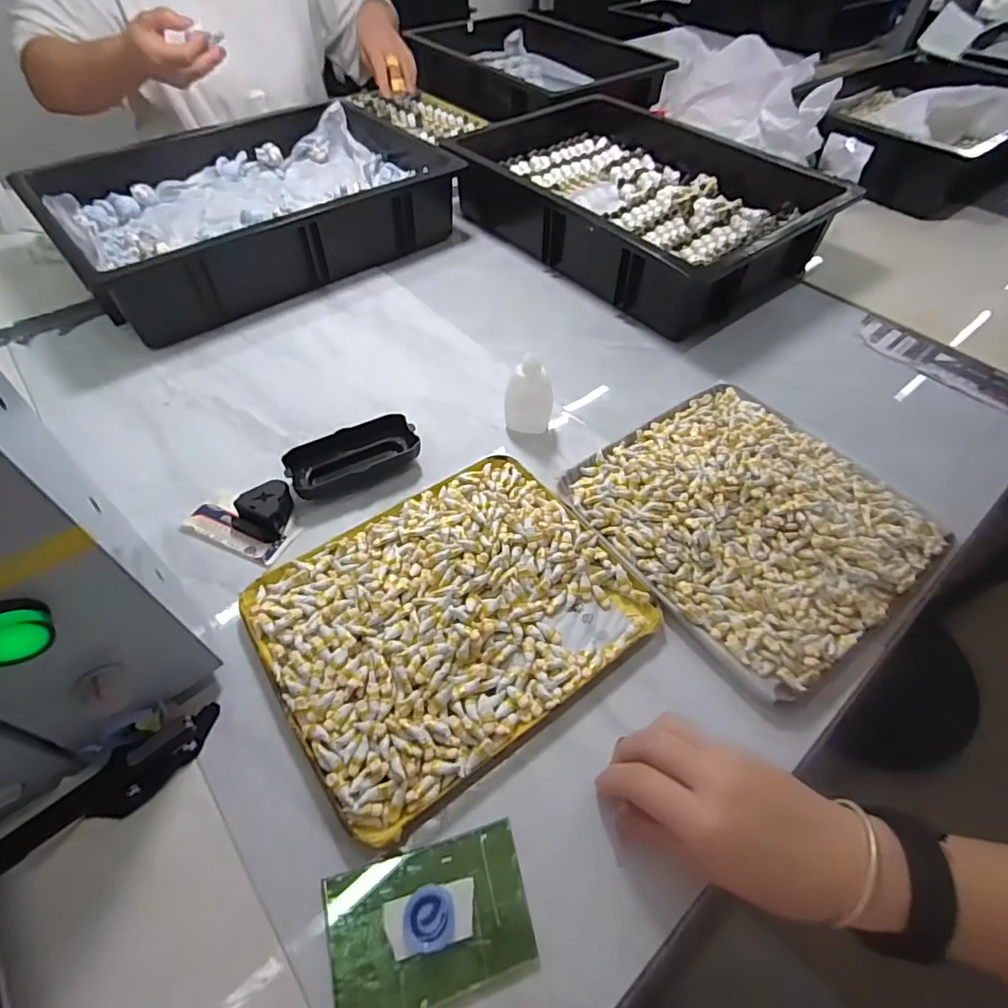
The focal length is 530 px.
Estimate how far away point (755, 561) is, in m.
0.414
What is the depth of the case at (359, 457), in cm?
46.6
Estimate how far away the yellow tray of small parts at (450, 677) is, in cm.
37.2
